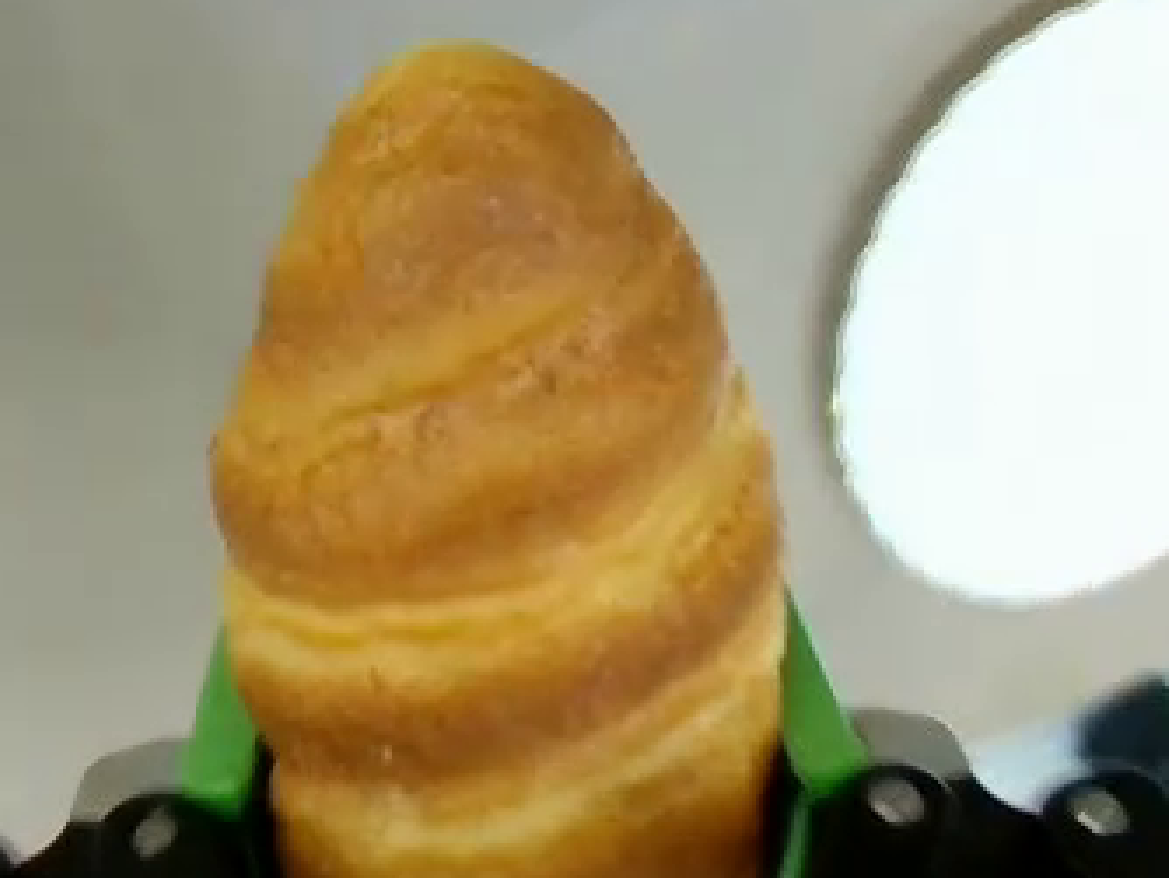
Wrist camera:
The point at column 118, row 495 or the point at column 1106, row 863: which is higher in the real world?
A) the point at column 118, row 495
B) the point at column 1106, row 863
B
